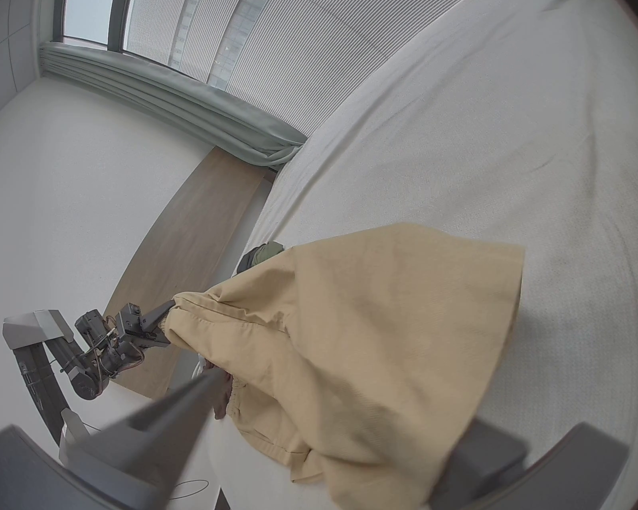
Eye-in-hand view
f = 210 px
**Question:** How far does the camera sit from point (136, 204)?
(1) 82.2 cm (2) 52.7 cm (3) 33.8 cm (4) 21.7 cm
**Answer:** 1

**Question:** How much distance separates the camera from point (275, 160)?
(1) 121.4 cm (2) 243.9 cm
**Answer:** 1

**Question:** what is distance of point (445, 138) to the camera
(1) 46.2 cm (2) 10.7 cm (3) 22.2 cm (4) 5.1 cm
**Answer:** 3

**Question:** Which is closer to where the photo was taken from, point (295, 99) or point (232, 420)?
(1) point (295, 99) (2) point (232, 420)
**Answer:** 2

